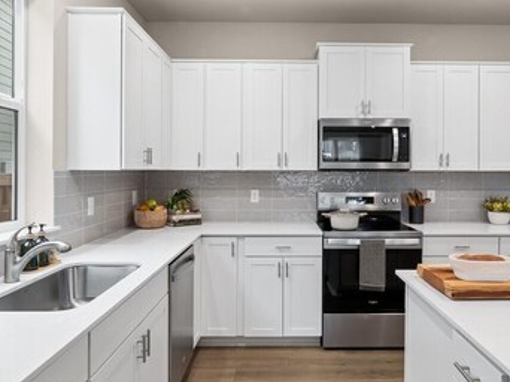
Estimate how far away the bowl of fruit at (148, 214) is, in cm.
358.8
